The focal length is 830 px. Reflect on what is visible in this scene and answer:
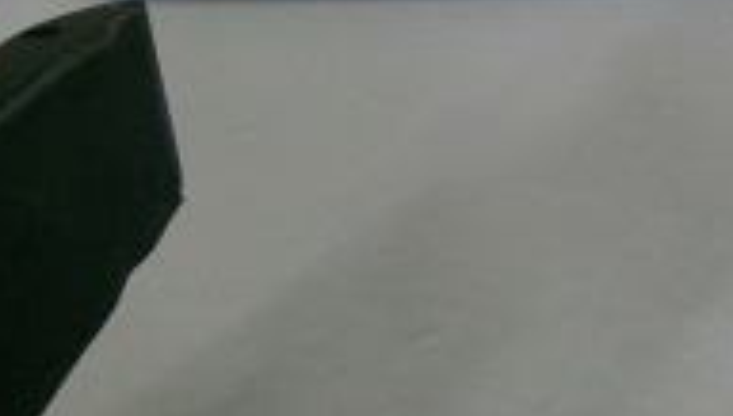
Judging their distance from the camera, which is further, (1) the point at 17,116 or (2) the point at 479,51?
(2) the point at 479,51

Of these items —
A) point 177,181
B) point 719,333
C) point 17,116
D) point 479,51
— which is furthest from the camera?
point 479,51

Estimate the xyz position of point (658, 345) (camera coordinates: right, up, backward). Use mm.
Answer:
(49, -23, -136)

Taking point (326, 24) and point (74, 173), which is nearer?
point (74, 173)

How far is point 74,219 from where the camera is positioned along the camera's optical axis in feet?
0.26

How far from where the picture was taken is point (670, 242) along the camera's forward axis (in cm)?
14.2

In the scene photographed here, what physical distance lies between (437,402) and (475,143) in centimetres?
4.6

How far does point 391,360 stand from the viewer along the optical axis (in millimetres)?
137

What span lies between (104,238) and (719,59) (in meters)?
0.12

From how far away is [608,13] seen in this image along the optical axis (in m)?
0.16

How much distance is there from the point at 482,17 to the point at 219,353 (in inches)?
3.07

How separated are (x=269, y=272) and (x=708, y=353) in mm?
74

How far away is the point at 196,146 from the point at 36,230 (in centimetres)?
8.0

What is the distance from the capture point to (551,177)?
0.484ft

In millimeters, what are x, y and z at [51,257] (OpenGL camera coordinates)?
(-26, -4, -77)

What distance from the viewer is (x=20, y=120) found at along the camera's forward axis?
0.07 meters

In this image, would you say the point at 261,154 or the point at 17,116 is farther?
the point at 261,154

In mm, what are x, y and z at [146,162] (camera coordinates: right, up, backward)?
(-22, 5, -91)

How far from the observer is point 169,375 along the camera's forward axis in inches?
5.45

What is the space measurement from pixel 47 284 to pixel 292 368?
0.218 ft

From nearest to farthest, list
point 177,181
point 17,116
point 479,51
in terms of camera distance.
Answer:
point 17,116 → point 177,181 → point 479,51

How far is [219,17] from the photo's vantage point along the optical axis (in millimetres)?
162

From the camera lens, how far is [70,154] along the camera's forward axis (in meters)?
0.08
